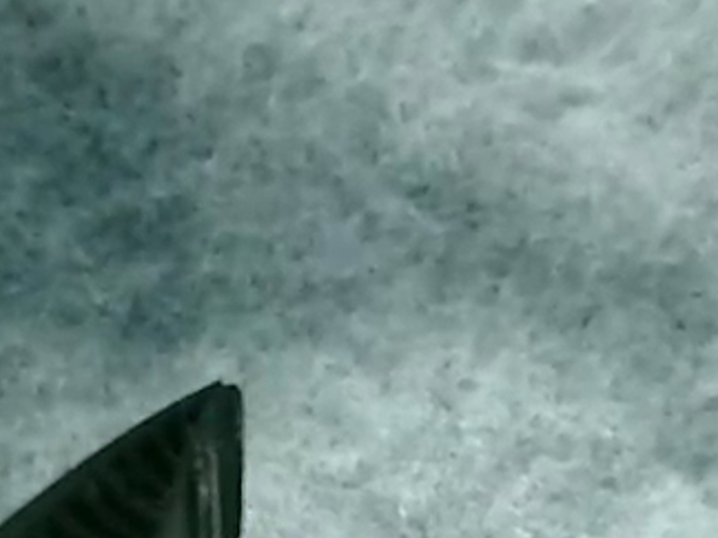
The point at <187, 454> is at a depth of 0.11 meters.
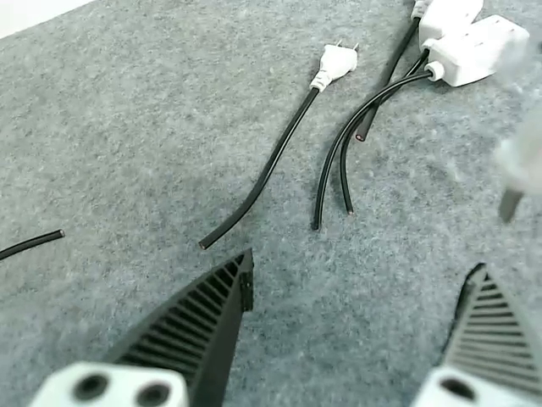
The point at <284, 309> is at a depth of 0.19 meters.
